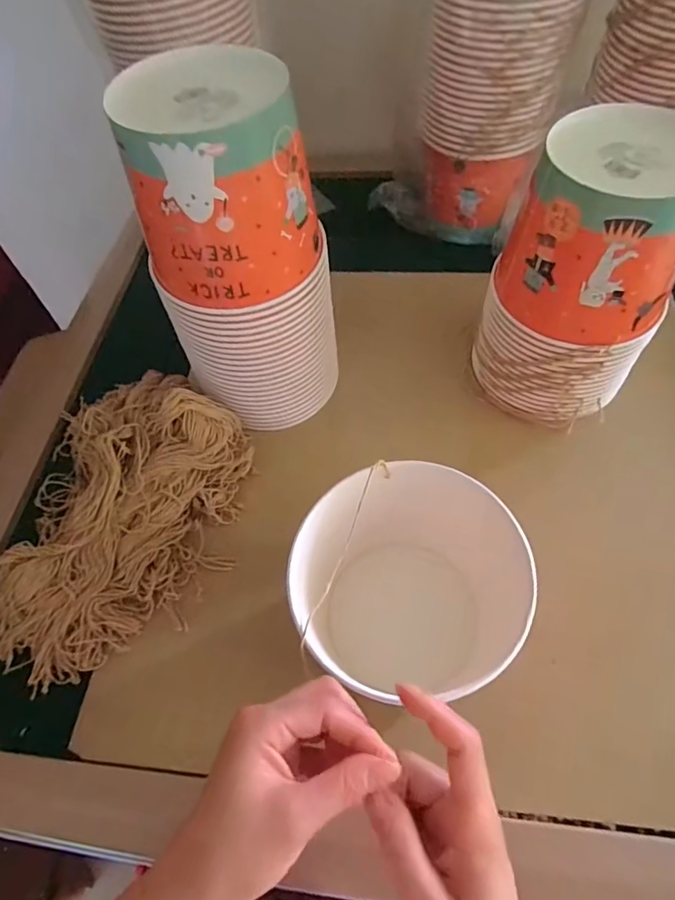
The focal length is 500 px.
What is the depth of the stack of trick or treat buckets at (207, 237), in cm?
45.3
